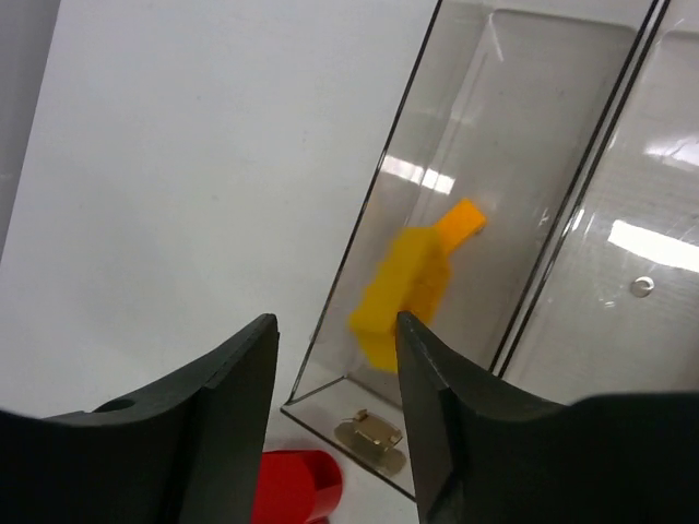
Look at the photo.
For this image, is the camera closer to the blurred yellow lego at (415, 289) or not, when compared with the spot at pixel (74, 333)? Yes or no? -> Yes
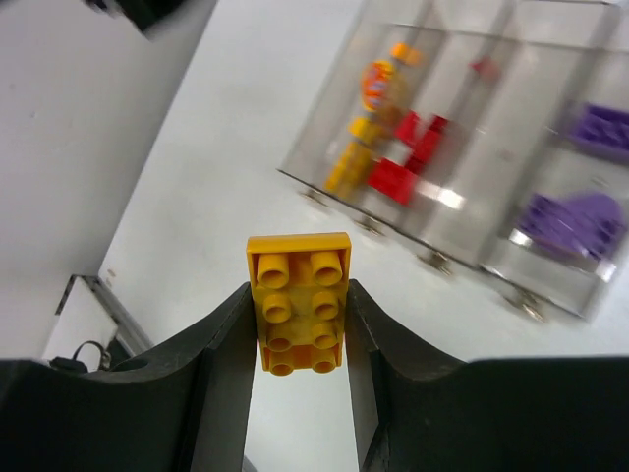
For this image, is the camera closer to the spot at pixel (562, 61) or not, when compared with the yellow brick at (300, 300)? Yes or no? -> No
